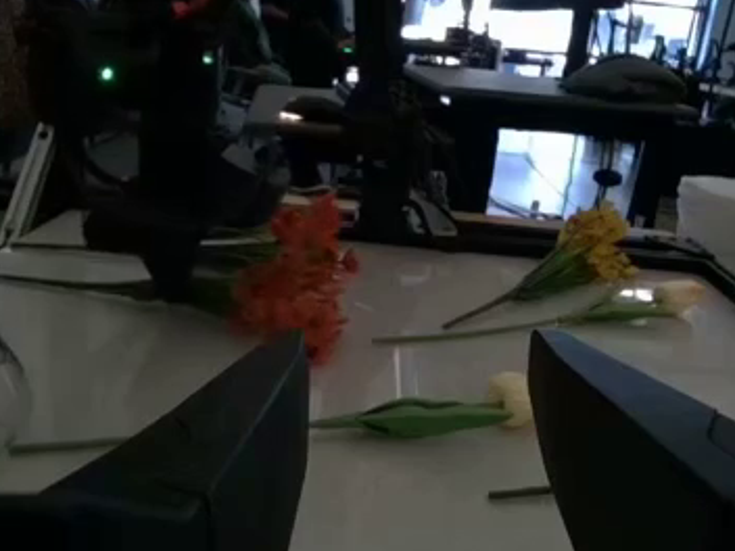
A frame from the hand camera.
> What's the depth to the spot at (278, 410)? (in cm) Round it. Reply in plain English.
In camera coordinates, the spot at (278, 410) has a depth of 8cm.
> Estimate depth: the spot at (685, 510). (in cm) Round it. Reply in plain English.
The range from the camera to the spot at (685, 510) is 7cm.
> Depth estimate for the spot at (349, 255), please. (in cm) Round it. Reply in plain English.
The spot at (349, 255) lies at roughly 70cm from the camera.
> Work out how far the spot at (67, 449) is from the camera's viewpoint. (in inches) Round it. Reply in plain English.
The distance between the lens and the spot at (67, 449) is 15in.
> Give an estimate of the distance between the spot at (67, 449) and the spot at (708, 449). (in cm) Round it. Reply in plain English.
The spot at (67, 449) and the spot at (708, 449) sit about 38cm from each other.
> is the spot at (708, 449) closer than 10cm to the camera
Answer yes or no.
yes
